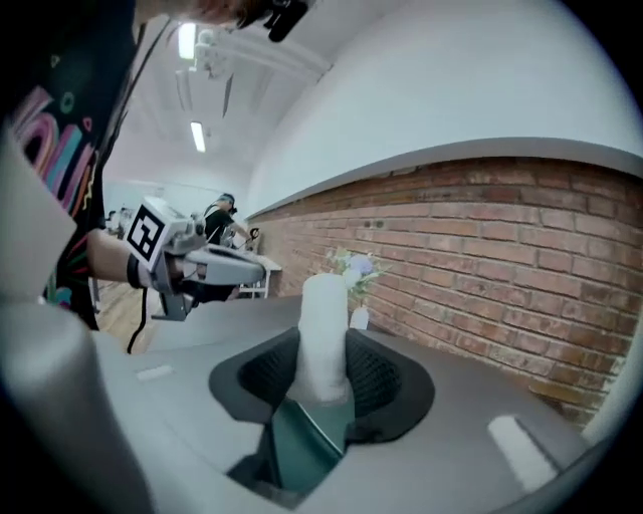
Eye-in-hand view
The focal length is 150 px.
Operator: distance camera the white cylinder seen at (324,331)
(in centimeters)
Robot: 10.0 centimeters
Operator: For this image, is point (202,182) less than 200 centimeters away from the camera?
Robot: nope
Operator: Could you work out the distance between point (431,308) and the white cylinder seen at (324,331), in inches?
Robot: 20.1 inches
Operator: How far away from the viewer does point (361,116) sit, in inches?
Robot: 22.5 inches
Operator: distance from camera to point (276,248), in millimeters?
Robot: 1725 millimeters
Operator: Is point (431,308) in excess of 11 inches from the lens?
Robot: yep
